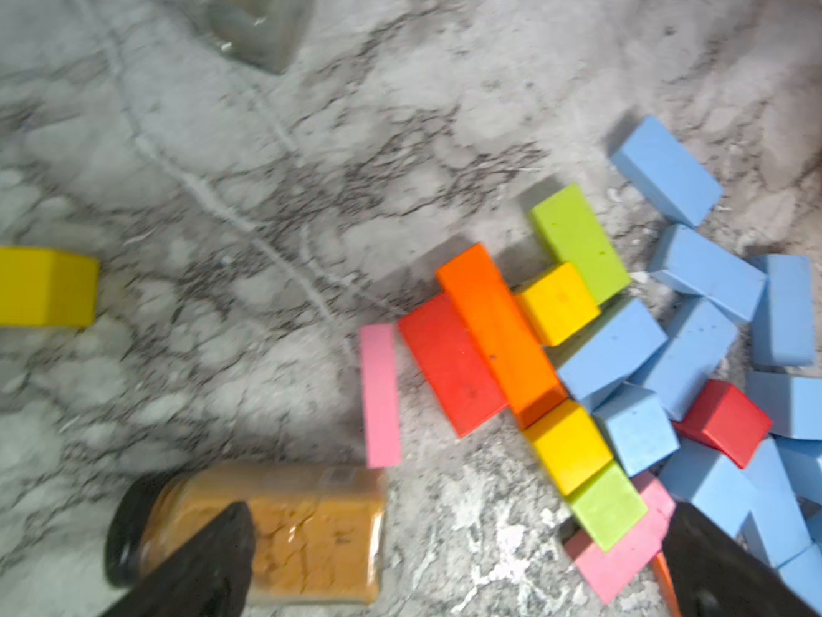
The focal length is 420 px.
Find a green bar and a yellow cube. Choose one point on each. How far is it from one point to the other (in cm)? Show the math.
Green bar: pixel (565, 222), depth ≈ 21.9 cm
Yellow cube: pixel (29, 284), depth ≈ 16.9 cm
Offset in the image plane ≈ 23.2 cm
Depth offset = 21.9 - 16.9 = 5.0 cm
Total distance = sqrt(offset in the image plane^2 + depth offset^2) = sqrt(23.2^2 + 5.0^2) = 23.7 cm
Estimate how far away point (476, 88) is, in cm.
23.2
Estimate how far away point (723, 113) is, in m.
0.253
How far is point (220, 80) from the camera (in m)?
0.212
